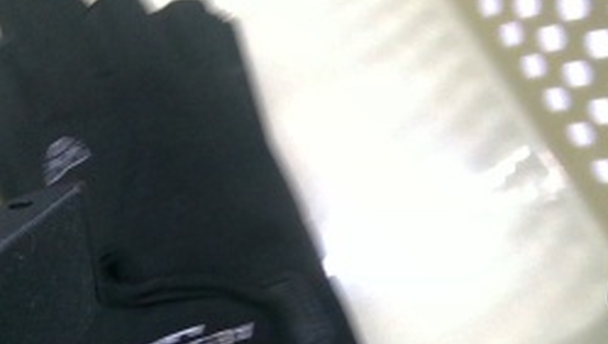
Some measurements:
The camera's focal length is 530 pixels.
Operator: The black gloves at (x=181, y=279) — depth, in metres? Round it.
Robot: about 0.15 m
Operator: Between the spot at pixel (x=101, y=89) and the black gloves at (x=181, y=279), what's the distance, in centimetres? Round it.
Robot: about 8 cm
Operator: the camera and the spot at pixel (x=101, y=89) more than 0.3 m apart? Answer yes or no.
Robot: no
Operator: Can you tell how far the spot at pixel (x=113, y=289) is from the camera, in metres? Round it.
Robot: about 0.15 m
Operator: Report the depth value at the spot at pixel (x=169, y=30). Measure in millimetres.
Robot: about 197 mm
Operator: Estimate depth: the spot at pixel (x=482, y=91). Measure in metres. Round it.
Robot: about 0.21 m
